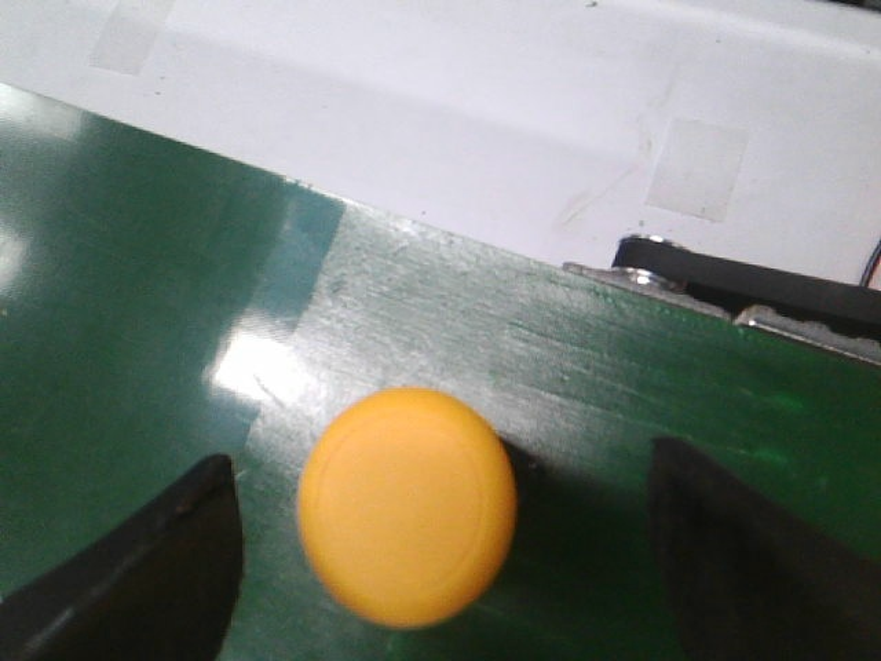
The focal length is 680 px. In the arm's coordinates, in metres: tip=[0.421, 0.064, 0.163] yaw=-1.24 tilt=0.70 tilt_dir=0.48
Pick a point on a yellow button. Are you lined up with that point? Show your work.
Yellow button: pixel (408, 499)
Going straight down, the gripper lands at: (456, 502)
Error right in the image ≈ -0.008 m
Error up in the image ≈ 0.001 m
Image right, in the arm's axes = (cos(yaw), sin(yaw)) = (cos(-1.24), sin(-1.24)) = (0.325, -0.946)
Image up, in the arm's axes = (-sin(yaw), cos(yaw)) = (0.946, 0.325)
Move = error right · image right + error up · image up = -0.008 · (0.325, -0.946) + 0.001 · (0.946, 0.325) = (-0.002, 0.008) m
Target = tip + move = (0.421, 0.064) + (-0.002, 0.008) = (0.419, 0.072) m
Distance to move = √((-0.002)² + 0.008²) = 0.008 m
Lined up (within 0.02 m)? 0.008 < 0.02, so yes
